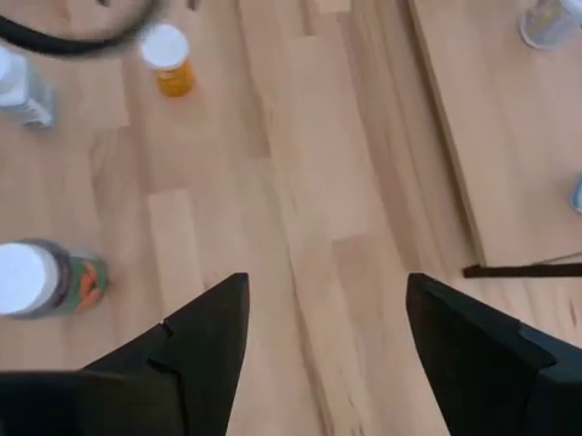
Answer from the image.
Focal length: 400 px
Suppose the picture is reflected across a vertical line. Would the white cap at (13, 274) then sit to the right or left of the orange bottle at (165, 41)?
Right.
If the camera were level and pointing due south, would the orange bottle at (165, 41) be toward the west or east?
East.
